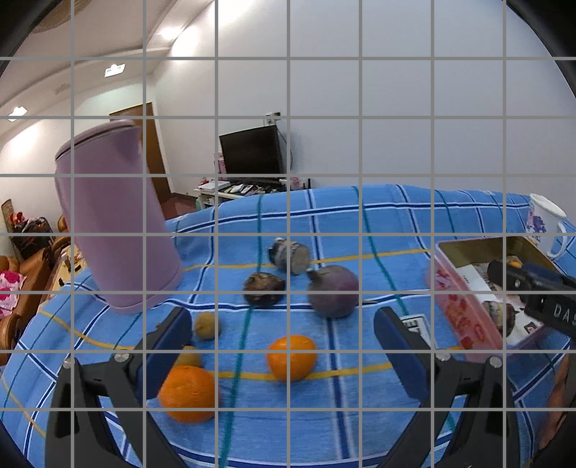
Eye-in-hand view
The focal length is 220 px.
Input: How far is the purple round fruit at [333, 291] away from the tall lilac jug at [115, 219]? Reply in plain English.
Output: The segment joining the purple round fruit at [333, 291] and the tall lilac jug at [115, 219] has a length of 0.241 m.
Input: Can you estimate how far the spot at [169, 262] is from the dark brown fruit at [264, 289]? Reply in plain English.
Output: The straight-line distance between the dark brown fruit at [264, 289] and the spot at [169, 262] is 0.145 m.
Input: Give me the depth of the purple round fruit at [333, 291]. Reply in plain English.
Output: From the lens, the purple round fruit at [333, 291] is about 0.184 m away.
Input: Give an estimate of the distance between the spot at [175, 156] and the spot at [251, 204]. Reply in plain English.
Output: In the real scene, the spot at [175, 156] and the spot at [251, 204] are separated by 3.749 m, point to point.
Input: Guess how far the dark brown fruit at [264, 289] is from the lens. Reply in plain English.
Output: The dark brown fruit at [264, 289] has a depth from the camera of 0.219 m.
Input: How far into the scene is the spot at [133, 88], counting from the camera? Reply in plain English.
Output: Along the camera's viewing axis, the spot at [133, 88] is 2.629 m out.
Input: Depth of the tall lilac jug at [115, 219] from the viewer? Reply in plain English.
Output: The range from the camera to the tall lilac jug at [115, 219] is 0.193 m.
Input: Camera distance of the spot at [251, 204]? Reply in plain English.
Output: The spot at [251, 204] appears at a camera distance of 0.346 m.
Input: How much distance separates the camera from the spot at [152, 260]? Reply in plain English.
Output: Relative to the camera, the spot at [152, 260] sits at a depth of 0.240 m.
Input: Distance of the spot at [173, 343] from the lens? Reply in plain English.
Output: The camera sees the spot at [173, 343] at a depth of 0.086 m.
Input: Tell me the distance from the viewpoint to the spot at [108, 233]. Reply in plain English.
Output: The depth of the spot at [108, 233] is 0.192 m.
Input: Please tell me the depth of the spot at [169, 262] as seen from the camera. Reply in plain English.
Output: In this image, the depth of the spot at [169, 262] is roughly 0.270 m.
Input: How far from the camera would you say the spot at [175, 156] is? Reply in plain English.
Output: In this image, the depth of the spot at [175, 156] is roughly 3.276 m.
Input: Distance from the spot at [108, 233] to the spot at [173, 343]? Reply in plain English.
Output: The spot at [108, 233] lies at a distance from the spot at [173, 343] of about 0.189 m.
